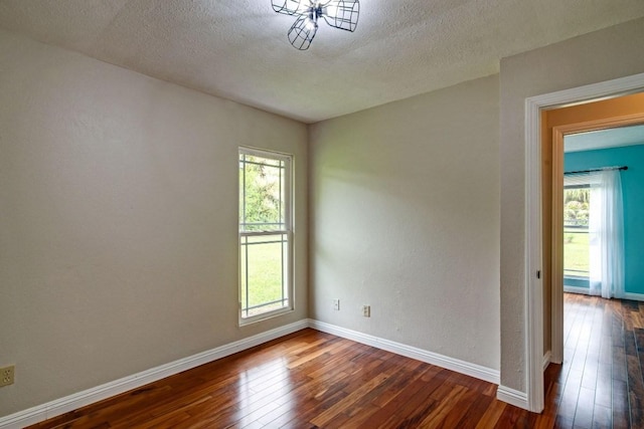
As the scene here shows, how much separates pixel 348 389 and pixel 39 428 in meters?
2.02

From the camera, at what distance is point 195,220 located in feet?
9.55

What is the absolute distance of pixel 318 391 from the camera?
2.47 metres

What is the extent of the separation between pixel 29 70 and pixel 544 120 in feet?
12.0

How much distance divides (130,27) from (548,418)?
11.7ft

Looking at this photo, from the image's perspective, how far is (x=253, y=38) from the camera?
204cm

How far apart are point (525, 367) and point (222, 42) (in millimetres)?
2962

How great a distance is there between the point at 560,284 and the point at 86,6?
411 centimetres

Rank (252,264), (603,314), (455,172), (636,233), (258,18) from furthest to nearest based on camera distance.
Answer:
(636,233) → (603,314) → (252,264) → (455,172) → (258,18)

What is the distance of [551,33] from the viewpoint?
2.01m

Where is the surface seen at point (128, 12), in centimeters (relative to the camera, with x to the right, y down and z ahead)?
(-106, -111, 178)

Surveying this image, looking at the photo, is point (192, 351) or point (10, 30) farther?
point (192, 351)

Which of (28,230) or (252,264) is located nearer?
(28,230)

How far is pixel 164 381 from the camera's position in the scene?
104 inches

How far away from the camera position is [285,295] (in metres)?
3.78

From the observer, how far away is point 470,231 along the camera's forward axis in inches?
108

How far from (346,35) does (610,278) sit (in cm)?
606

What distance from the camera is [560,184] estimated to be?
119 inches

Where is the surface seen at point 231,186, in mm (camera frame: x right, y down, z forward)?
(-882, -276, 3186)

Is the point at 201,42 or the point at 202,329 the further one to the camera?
the point at 202,329

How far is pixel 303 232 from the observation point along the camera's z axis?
392cm

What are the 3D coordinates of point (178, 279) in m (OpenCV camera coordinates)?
(-1.23, 0.56, 2.79)

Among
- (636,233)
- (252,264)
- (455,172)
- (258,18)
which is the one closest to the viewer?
(258,18)
